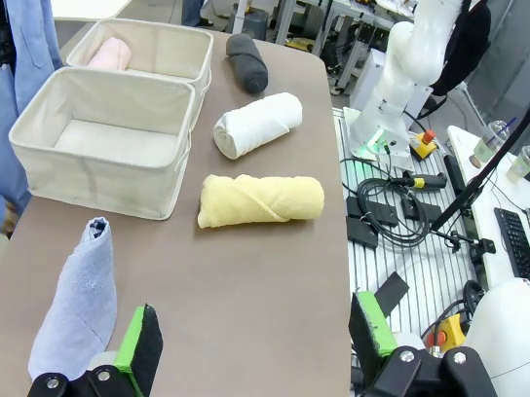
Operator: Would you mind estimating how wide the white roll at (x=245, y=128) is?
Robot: Around 87 millimeters across.
